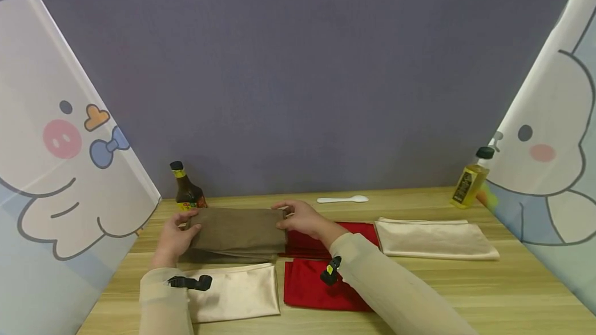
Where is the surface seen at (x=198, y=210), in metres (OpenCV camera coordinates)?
(-0.259, 0.125, 0.648)

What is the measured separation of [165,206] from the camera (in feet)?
2.680

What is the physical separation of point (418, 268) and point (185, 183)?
63.2 centimetres

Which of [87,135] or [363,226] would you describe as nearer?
[87,135]

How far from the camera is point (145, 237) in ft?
2.295

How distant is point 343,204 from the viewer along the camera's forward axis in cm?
77.8

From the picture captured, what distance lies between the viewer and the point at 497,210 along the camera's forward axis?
0.730m

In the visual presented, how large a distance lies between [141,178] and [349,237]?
627mm

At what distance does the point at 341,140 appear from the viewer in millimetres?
872

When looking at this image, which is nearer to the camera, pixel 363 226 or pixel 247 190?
pixel 363 226

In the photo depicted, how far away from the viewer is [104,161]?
594 millimetres

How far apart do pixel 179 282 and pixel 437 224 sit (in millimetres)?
635

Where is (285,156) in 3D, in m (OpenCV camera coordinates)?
(-0.044, -0.041, 0.862)

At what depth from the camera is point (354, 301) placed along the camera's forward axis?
0.521 meters

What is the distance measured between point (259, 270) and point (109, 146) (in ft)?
1.652

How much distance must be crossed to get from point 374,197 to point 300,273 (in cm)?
37.3

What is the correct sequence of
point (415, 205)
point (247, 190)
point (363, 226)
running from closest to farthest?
point (363, 226), point (415, 205), point (247, 190)

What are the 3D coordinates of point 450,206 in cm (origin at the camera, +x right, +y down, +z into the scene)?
(43.6, 12.5, 77.1)

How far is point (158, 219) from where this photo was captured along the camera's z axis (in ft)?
2.509

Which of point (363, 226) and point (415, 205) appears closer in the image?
point (363, 226)

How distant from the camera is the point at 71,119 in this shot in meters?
0.514

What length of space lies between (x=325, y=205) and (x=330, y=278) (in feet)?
0.967

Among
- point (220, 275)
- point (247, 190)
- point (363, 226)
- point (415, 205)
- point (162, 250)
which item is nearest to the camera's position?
point (162, 250)
